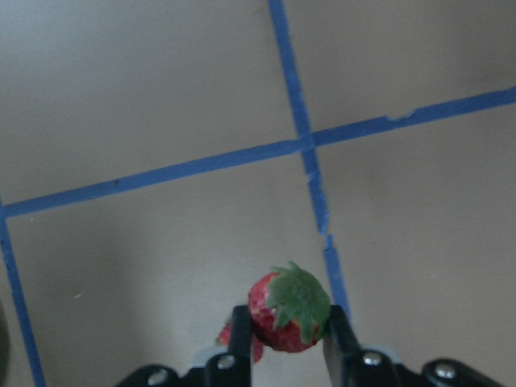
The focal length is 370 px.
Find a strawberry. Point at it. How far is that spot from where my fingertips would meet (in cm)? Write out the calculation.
Where the fingertips would meet: at (287, 329), depth ~ 16.0 cm
Strawberry: at (289, 305), depth ~ 14.9 cm
Ahead = object depth - fingertip depth = 14.9 - 16.0 = -1.1 cm
Right of the fingertips ~ 0.0 cm
Down from the fingertips ~ -1.4 cm
Distance = sqrt(ahead**2 + right**2 + down**2) = sqrt((-1.1)**2 + 0.0**2 + (-1.4)**2) = 1.8 cm
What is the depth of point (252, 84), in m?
0.249
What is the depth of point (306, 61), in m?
0.244
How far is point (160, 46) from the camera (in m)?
0.257
